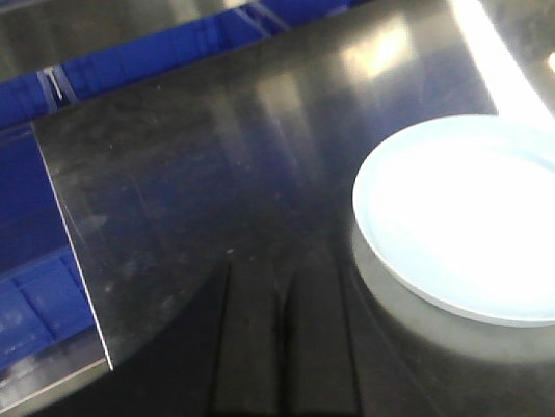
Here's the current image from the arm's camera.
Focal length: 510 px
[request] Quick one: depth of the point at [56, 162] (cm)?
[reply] 44.4 cm
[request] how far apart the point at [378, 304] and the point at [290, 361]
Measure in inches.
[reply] 9.6 in
